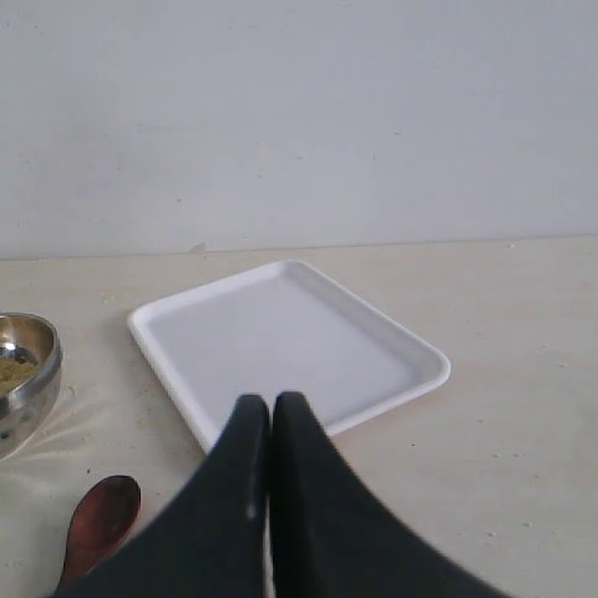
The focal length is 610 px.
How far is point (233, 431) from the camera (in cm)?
9.8
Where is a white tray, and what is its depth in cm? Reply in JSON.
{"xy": [272, 329], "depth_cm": 55.2}
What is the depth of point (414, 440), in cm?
40.9
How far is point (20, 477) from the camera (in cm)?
42.0
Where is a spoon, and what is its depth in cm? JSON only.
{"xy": [106, 513], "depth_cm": 37.6}
